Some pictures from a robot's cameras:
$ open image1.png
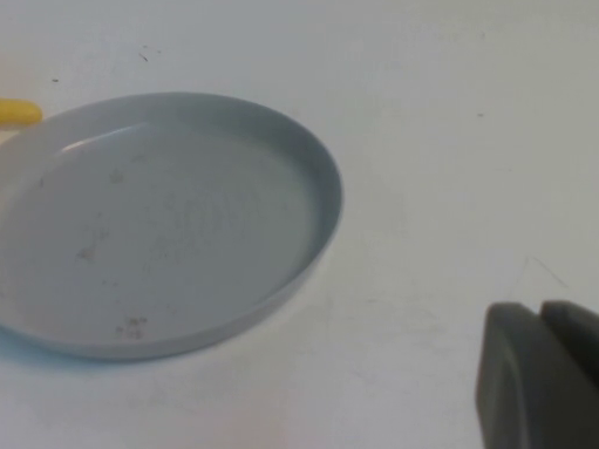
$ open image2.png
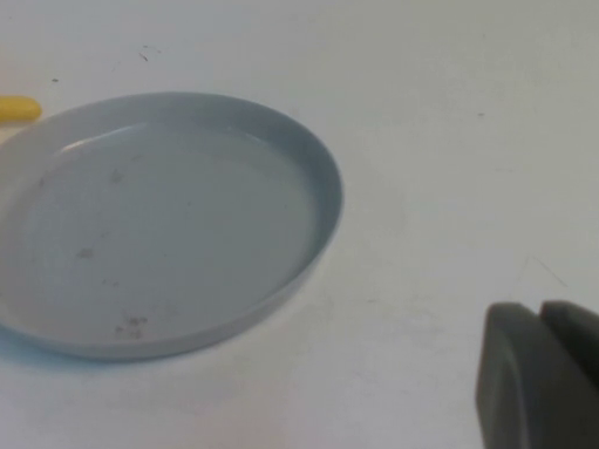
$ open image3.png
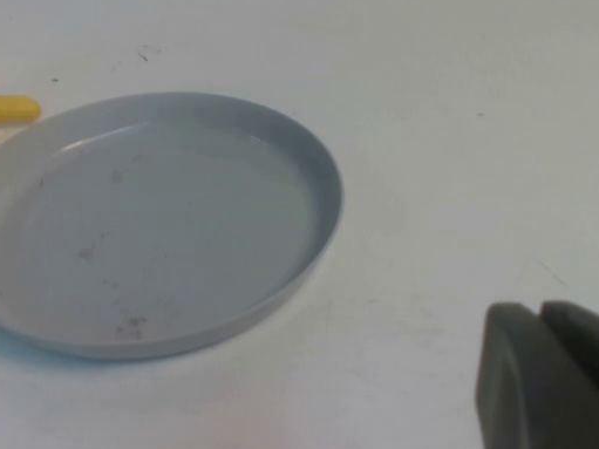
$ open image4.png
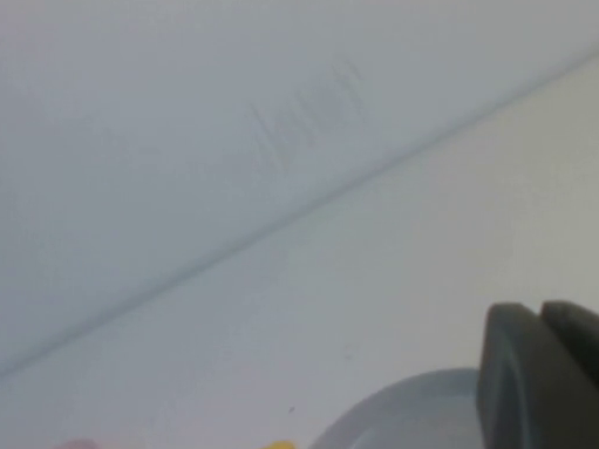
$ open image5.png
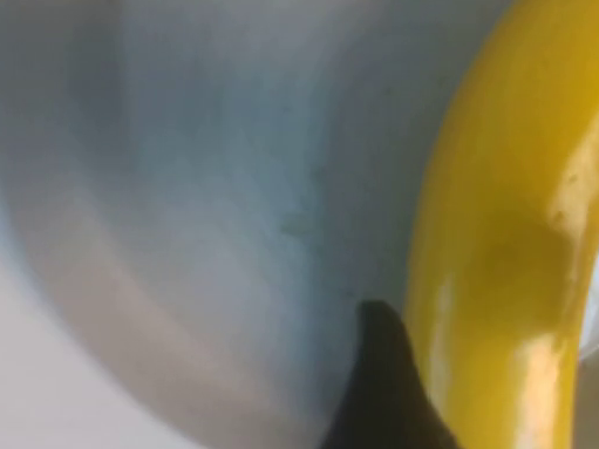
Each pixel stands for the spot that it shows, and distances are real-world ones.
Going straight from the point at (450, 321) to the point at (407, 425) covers 7.8cm.
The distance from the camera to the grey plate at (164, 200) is 17.8cm.
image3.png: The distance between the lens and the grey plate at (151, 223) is 33.4cm.
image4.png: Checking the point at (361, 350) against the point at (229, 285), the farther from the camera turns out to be the point at (229, 285).
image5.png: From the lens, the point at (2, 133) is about 16.8cm away.
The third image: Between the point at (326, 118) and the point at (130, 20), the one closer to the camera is the point at (326, 118).
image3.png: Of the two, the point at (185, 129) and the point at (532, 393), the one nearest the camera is the point at (532, 393).
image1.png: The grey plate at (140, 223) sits 33.4cm from the camera.
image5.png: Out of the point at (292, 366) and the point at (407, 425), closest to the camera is the point at (407, 425).
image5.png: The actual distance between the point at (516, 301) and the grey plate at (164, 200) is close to 8.7cm.
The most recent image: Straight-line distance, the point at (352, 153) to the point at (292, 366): 6.3cm.
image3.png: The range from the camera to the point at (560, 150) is 38.9cm.
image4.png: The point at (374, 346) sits 51.8cm from the camera.
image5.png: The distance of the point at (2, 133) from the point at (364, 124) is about 8.8cm.
